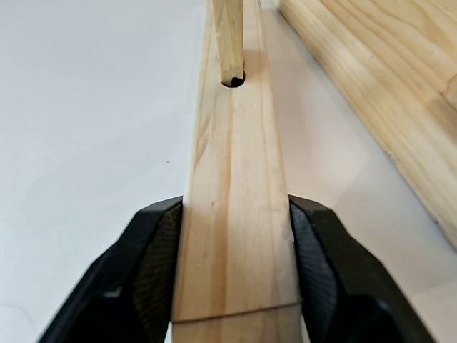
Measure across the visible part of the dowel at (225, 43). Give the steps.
Actual size: about 1.2 cm
Edge pixels: (217, 44), (242, 43)
Size in pixels = sqrt((242 - 217)^2 + (44 - 43)^2) = 25 px
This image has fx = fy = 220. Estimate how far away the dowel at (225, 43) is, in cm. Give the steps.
Distance from the camera = focal length * actual size / size in pixels = 220 * 1.2 / 25 = 10.6 cm
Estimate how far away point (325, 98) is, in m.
0.136
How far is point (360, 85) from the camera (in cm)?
12.4
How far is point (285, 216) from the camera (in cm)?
7.8
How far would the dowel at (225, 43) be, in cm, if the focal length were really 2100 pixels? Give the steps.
Distance from the camera = focal length * actual size / size in pixels = 2100 * 1.2 / 25 = 100.8 cm
